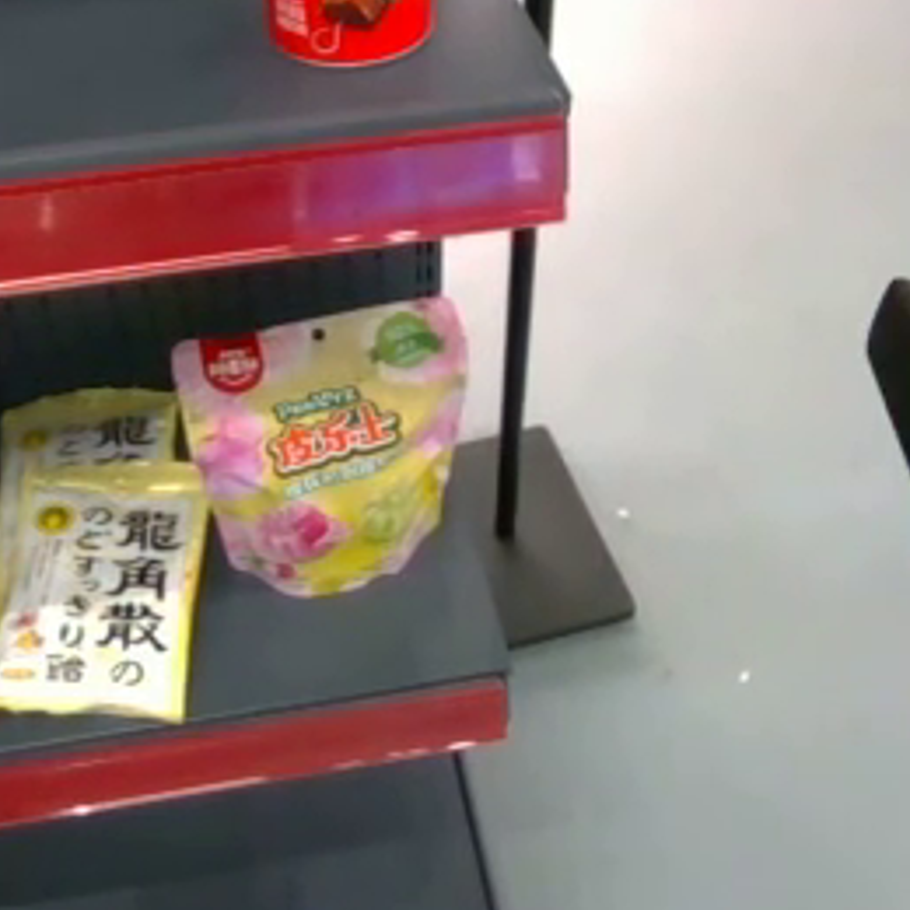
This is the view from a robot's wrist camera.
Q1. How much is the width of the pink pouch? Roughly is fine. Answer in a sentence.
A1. To fit around the pink pouch, the fingers should spread 16 cm.

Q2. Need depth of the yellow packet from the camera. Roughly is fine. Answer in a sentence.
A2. The yellow packet lies at roughly 80 cm from the camera.

